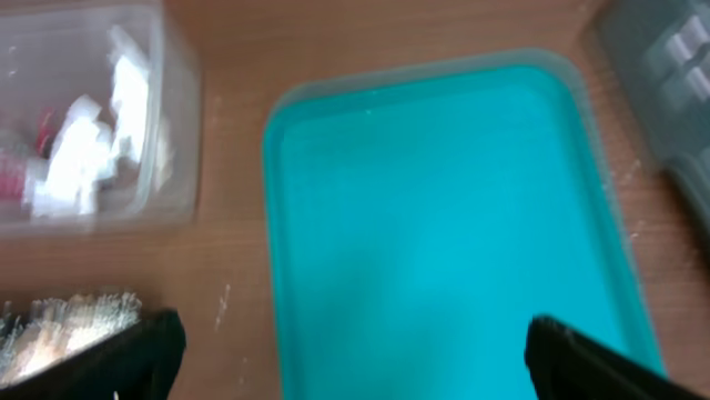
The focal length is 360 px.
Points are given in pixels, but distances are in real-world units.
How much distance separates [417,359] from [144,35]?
38.2cm

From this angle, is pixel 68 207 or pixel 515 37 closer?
pixel 68 207

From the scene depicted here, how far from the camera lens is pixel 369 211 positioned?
1.115 feet

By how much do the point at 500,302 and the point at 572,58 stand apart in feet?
0.836

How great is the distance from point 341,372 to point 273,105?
267 millimetres

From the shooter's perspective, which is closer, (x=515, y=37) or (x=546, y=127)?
(x=546, y=127)

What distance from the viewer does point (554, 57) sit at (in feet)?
1.190

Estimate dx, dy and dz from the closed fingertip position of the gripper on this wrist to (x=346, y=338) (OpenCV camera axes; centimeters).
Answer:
(-0.8, 8.7, 22.1)

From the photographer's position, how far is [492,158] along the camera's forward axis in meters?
0.342

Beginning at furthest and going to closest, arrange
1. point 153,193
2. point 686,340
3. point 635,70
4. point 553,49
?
point 553,49 > point 635,70 > point 686,340 > point 153,193

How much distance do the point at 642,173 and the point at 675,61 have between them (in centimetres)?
9.8

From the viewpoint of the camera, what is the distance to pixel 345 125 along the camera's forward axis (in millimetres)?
361

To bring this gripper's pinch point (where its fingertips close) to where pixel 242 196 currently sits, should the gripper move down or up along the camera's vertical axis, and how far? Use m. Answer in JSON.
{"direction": "up", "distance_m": 0.039}

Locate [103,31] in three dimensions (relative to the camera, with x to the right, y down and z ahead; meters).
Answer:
(-0.231, -0.154, 0.325)

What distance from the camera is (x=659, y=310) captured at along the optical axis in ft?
1.001

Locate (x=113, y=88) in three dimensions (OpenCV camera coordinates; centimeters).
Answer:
(-24.7, -11.5, 36.3)

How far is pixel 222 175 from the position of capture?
1.189 ft

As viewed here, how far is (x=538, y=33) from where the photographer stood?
37.0 cm

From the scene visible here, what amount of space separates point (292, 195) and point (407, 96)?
0.152 meters

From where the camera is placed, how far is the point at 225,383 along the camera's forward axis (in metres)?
0.319

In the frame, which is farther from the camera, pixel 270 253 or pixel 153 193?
pixel 270 253

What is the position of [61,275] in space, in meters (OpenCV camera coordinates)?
(-0.292, 0.073, 0.353)

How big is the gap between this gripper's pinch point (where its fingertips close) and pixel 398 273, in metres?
0.235

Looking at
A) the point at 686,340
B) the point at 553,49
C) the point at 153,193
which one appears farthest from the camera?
the point at 553,49

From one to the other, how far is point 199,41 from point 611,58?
0.426 m

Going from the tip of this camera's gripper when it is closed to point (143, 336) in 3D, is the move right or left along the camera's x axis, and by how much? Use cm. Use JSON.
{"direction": "left", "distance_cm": 4.5}

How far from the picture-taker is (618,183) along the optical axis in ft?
1.084
